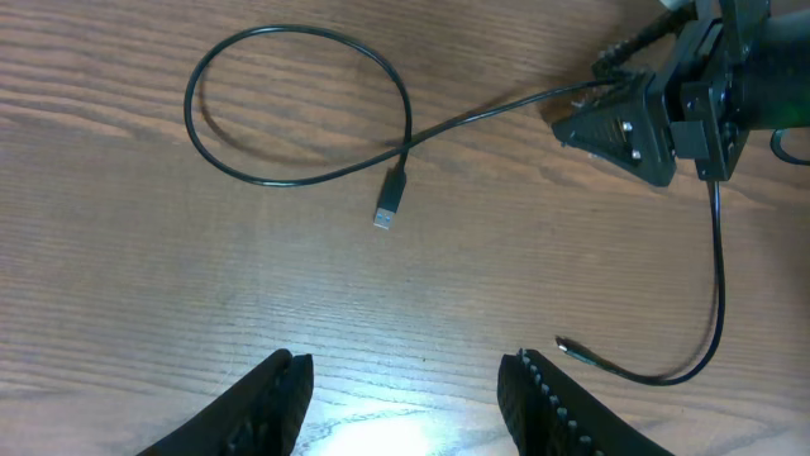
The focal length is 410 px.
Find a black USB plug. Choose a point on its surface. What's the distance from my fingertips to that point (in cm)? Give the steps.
Where the fingertips would meet: pixel (403, 374), depth ≈ 9.5 cm
Black USB plug: pixel (392, 190), depth ≈ 30.6 cm
Ahead = object depth − fingertip depth = 30.6 − 9.5 = 21.1 cm
Right of the fingertips ≈ -1.0 cm
Down from the fingertips ≈ -6.2 cm
Distance = √(ahead² + right² + down²) = √(21.1² + (-1.0)² + (-6.2)²) = 22.0 cm
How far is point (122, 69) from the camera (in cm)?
29.1
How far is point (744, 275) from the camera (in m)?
0.340
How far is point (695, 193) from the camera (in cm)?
33.6
